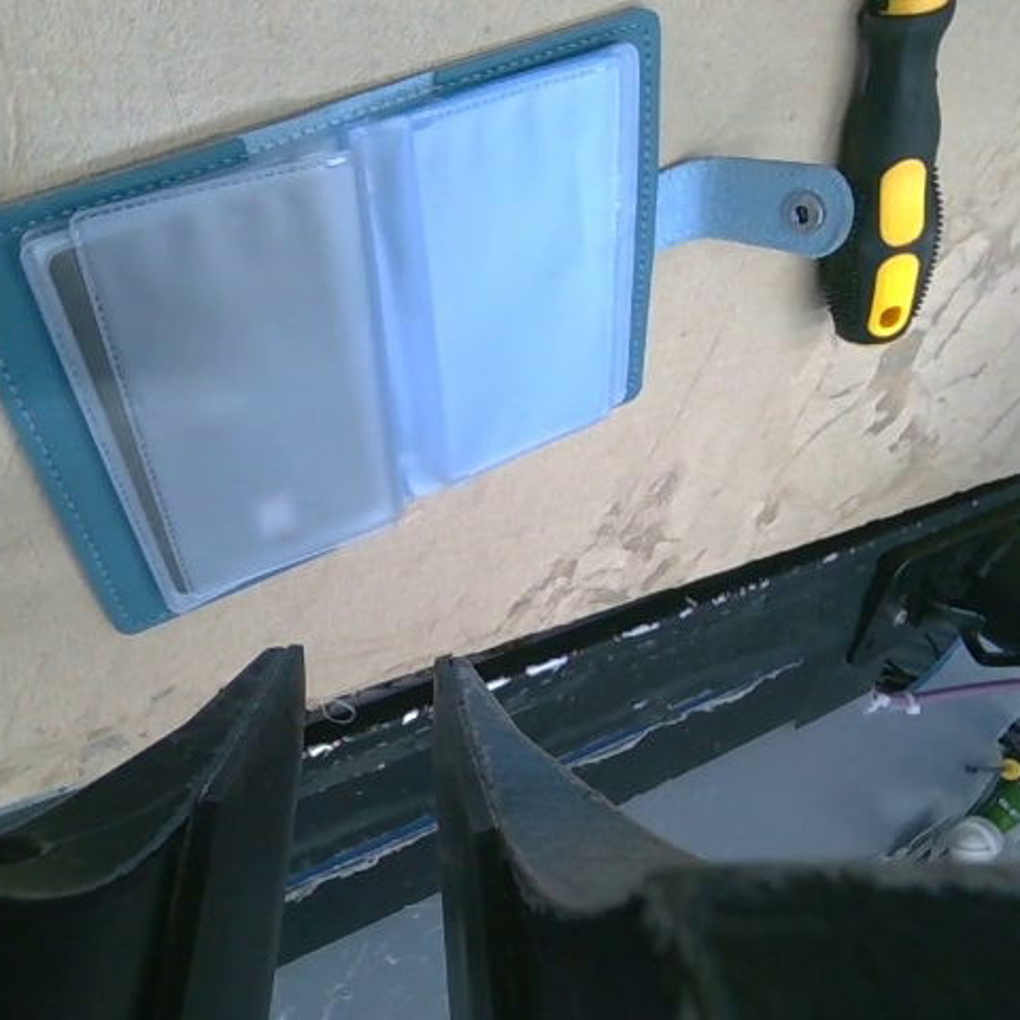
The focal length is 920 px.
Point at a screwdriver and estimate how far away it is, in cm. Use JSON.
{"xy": [880, 266], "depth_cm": 26.2}
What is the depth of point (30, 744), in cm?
22.7
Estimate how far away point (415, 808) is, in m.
0.333
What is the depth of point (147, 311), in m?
0.173
